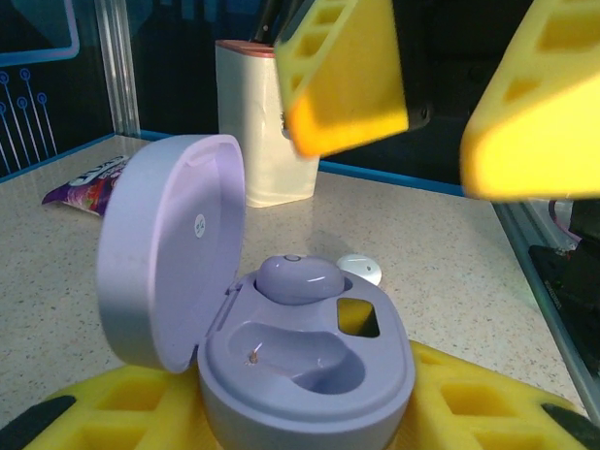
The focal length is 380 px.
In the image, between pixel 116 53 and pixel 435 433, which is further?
pixel 116 53

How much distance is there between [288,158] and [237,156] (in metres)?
0.423

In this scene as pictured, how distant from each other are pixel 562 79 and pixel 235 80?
17.54 inches

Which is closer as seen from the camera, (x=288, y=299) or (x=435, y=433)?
(x=435, y=433)

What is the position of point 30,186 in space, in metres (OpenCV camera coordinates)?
(-0.378, -0.054, 0.526)

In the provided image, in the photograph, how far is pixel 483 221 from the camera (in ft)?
1.823

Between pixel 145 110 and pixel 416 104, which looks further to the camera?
pixel 145 110

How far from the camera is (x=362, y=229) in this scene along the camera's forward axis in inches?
19.86

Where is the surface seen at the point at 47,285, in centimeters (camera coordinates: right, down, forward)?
(-24.1, 5.8, 35.8)

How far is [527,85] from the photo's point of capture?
0.217 ft

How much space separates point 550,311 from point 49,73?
2.563 ft

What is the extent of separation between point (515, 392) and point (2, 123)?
70.3 centimetres

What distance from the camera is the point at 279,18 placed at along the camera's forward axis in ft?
1.618

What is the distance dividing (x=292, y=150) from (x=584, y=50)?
45.1cm

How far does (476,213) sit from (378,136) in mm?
510

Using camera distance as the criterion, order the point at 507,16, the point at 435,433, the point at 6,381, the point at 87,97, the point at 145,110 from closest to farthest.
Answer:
the point at 435,433 → the point at 507,16 → the point at 6,381 → the point at 87,97 → the point at 145,110

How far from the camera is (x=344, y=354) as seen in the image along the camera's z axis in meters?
0.070

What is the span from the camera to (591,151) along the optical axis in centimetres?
6.6

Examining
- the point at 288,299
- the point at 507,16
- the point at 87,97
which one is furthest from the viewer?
the point at 87,97

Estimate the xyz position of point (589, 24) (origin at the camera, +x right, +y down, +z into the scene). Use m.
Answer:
(0.053, -0.036, 0.068)

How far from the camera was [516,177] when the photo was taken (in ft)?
0.228

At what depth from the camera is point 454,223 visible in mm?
542

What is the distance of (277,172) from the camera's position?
51.1 cm
